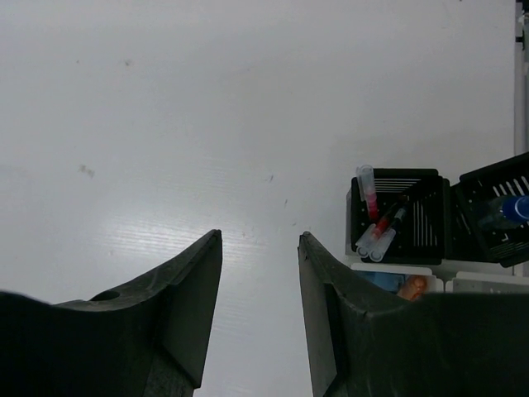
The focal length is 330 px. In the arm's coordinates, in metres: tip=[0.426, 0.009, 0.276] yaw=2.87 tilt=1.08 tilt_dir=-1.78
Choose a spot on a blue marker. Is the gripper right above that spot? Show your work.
Blue marker: pixel (516, 207)
Where the gripper would land: (294, 254)
Gap right in the image ≈ 0.199 m
Gap up in the image ≈ 0.036 m
Image right, in the arm's axes = (cos(yaw), sin(yaw)) = (cos(2.87), sin(2.87)) = (-0.963, 0.268)
Image up, in the arm's axes = (-sin(yaw), cos(yaw)) = (-0.268, -0.963)
Move = gap right · image right + gap up · image up = 0.199 · (-0.963, 0.268) + 0.036 · (-0.268, -0.963) = (-0.201, 0.019) m
Target = tip + move = (0.426, 0.009) + (-0.201, 0.019) = (0.225, 0.028) m
Length of the move = √((-0.201)² + 0.019²) = 0.202 m
Lined up (within 0.02 m)? 0.202 ≥ 0.02, so no
